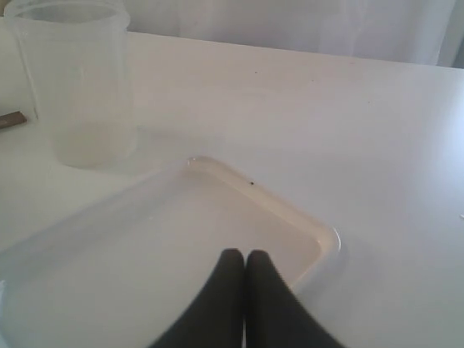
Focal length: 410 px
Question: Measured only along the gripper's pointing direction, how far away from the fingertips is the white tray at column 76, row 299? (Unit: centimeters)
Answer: 12.4

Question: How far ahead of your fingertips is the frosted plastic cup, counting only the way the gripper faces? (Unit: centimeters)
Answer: 21.8

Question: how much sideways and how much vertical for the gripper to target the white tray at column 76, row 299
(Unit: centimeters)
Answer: 10.6 to the left; 9.0 down

